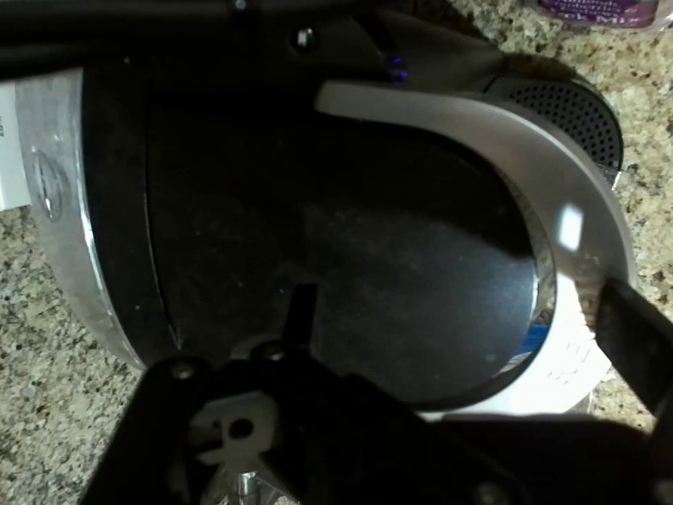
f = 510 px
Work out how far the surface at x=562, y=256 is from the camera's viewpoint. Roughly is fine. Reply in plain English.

Its depth is about 15 cm.

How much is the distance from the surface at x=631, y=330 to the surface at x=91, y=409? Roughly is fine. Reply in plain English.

Around 49 cm.

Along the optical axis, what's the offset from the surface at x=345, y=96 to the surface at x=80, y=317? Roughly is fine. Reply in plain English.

14 cm more distance.

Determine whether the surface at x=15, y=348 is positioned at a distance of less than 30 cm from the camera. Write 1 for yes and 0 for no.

0

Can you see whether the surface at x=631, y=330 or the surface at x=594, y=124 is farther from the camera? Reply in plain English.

Looks like the surface at x=594, y=124.

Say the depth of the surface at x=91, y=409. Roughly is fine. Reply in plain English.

That's 49 cm.

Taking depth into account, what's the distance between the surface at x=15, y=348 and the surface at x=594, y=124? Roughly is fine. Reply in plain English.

approx 47 cm

